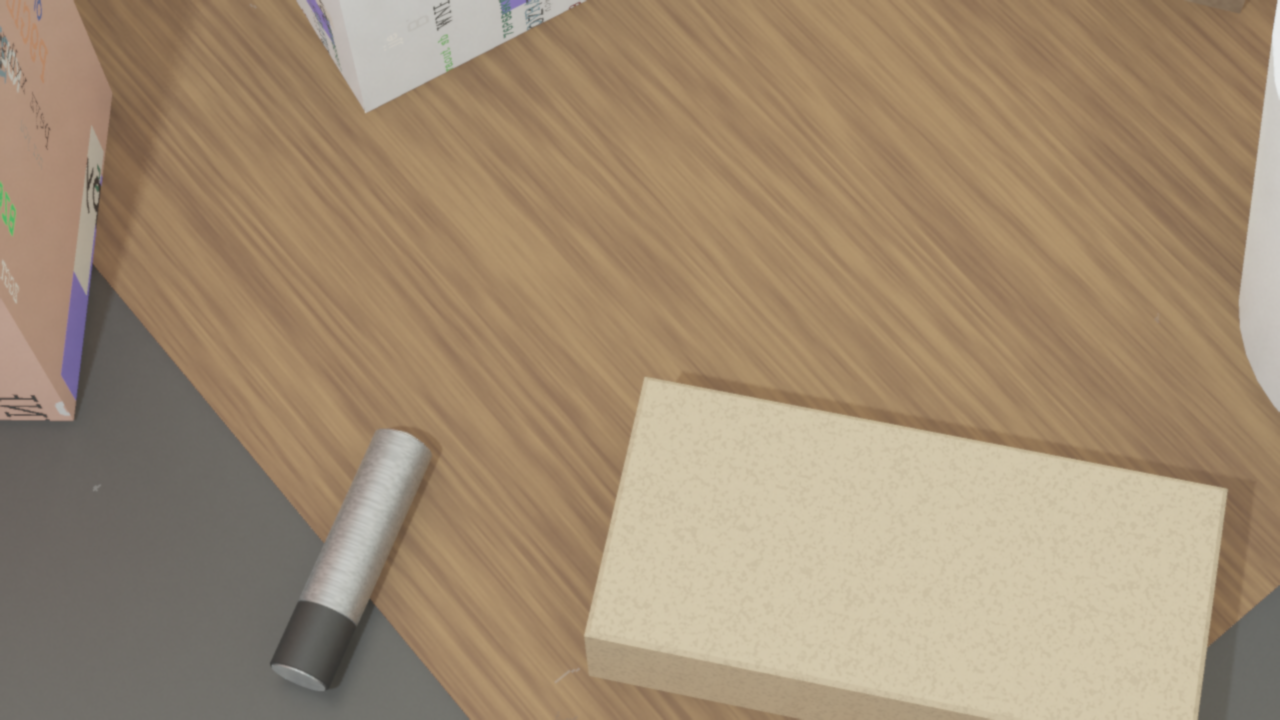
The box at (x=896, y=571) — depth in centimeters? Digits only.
39.5
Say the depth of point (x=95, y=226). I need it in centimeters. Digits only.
44.6
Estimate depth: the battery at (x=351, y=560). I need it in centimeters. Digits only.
41.1
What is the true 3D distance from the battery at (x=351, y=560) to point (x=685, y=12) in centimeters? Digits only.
12.3
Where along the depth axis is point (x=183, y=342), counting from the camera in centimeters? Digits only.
43.8
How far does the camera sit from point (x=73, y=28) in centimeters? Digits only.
42.8
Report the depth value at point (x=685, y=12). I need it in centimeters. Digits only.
46.3
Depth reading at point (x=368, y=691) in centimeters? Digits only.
41.3
